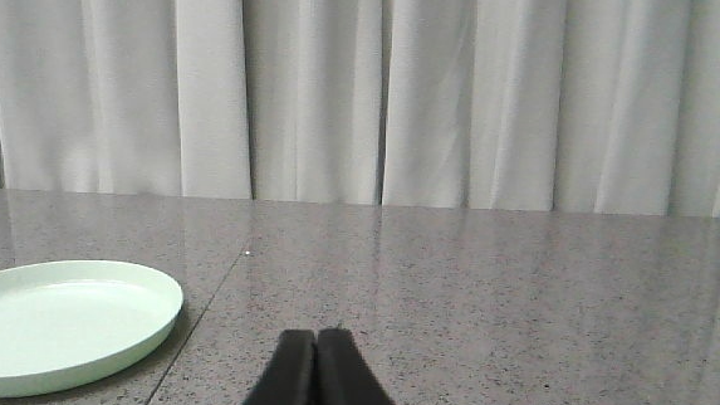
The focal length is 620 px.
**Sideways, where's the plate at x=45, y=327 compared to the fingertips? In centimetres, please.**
Left by 19 centimetres.

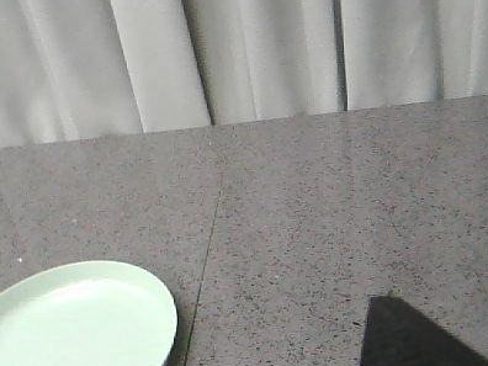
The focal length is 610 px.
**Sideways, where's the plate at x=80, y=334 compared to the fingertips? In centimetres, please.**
Left by 7 centimetres.

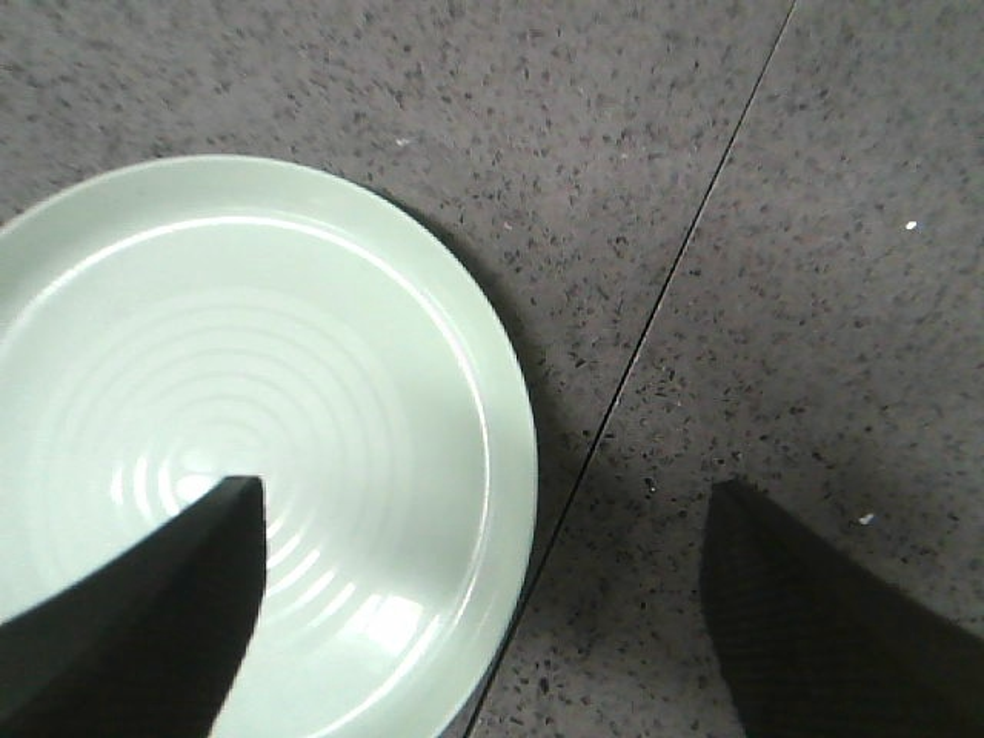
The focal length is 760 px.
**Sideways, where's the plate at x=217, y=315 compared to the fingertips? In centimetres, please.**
Left by 8 centimetres.

